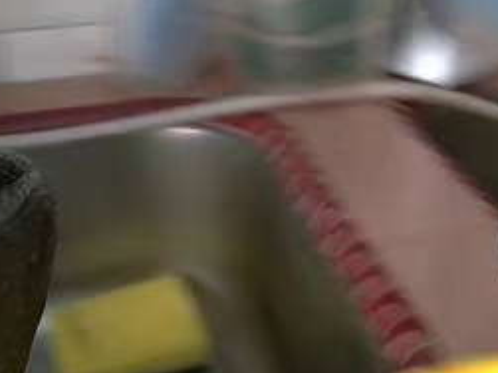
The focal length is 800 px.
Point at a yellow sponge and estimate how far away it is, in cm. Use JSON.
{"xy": [127, 328], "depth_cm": 51.7}
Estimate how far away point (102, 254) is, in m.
0.542
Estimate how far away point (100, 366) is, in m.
0.496
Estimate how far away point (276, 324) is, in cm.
47.4
